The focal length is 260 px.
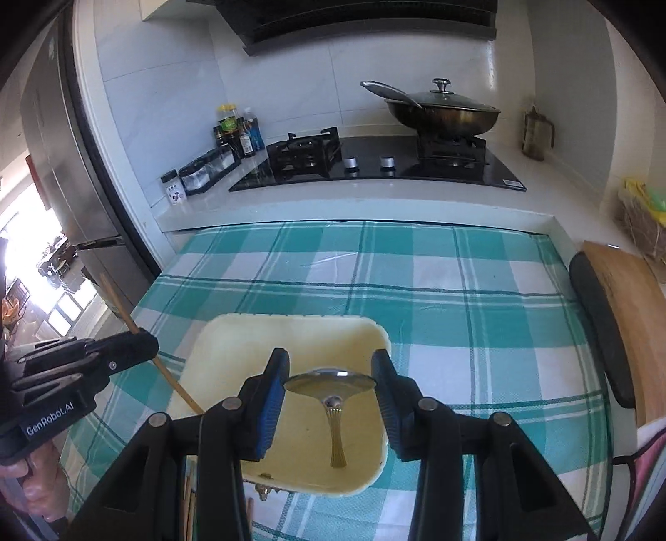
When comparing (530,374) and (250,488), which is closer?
(250,488)

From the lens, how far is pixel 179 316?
0.406m

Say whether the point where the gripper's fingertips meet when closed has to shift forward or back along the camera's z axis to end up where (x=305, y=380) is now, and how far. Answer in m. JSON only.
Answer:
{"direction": "back", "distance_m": 0.025}

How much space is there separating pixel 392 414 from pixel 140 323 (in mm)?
523

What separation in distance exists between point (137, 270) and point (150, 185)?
13.91 inches

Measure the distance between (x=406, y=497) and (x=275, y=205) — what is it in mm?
551

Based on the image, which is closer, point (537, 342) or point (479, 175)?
point (537, 342)

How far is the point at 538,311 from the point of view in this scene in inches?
11.12

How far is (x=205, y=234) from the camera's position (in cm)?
59.1

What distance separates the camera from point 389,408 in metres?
0.082

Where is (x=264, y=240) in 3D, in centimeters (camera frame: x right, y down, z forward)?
(-13.2, -9.9, 51.4)

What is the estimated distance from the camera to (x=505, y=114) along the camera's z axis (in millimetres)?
613

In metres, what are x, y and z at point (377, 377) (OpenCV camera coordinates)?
(0.020, 0.036, 0.098)

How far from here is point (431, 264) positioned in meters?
0.389

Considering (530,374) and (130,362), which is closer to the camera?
(130,362)

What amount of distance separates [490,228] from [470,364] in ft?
0.978

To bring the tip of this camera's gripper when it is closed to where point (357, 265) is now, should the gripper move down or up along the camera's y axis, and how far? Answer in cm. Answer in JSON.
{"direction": "up", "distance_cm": 7.3}

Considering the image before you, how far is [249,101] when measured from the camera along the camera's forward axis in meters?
0.826

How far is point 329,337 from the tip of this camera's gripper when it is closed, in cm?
7.2

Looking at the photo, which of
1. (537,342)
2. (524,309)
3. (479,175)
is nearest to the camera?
(537,342)

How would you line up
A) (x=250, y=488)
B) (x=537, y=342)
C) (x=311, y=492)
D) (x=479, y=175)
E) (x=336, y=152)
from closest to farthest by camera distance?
(x=311, y=492), (x=250, y=488), (x=537, y=342), (x=479, y=175), (x=336, y=152)

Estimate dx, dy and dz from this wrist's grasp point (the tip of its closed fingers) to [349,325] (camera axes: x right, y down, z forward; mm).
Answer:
(14, -8, 62)

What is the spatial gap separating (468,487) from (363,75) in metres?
1.098

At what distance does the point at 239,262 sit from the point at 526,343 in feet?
1.656

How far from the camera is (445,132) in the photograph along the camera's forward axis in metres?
0.489

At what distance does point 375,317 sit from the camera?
0.338 m

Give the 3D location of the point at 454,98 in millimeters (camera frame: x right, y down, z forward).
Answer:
(318, -480, 454)
